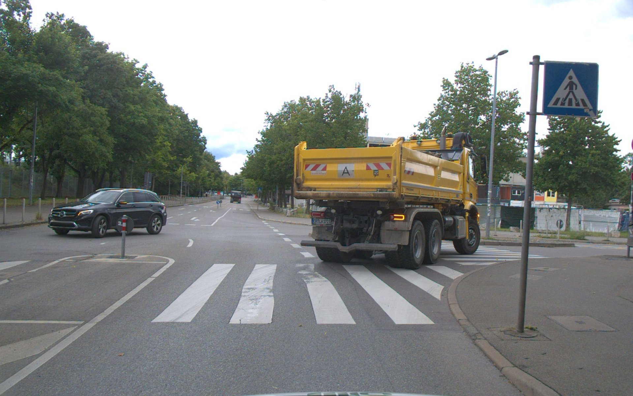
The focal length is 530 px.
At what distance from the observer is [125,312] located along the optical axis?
23.2 feet

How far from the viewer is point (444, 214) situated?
15701 mm

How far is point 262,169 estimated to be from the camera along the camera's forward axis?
59987 mm

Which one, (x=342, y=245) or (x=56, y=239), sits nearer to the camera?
(x=342, y=245)

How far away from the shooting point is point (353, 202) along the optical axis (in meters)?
12.7

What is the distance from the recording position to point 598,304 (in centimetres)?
765

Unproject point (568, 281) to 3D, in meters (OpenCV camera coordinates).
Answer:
(4.60, 1.53, 9.91)

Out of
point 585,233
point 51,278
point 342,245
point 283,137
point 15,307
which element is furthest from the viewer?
point 283,137

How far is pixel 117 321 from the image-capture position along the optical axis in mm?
6541

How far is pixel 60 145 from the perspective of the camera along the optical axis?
4450cm

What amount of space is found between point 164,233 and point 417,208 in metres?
12.1

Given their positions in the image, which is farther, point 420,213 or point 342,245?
point 420,213

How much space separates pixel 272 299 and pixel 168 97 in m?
55.1

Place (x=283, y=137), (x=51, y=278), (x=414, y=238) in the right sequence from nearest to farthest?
(x=51, y=278) < (x=414, y=238) < (x=283, y=137)

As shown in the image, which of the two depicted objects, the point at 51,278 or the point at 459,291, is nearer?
the point at 459,291

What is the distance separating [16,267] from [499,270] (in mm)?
10079

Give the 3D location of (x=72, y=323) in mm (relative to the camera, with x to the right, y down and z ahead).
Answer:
(-2953, 1453, 6299)

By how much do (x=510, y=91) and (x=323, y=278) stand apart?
3253cm

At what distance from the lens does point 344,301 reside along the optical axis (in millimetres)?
7967

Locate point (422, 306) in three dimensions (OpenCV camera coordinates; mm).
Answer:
(1453, 1537, 7704)

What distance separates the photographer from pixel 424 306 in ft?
25.6

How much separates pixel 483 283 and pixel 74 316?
21.9ft

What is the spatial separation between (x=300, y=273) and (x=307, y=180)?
2.10 meters
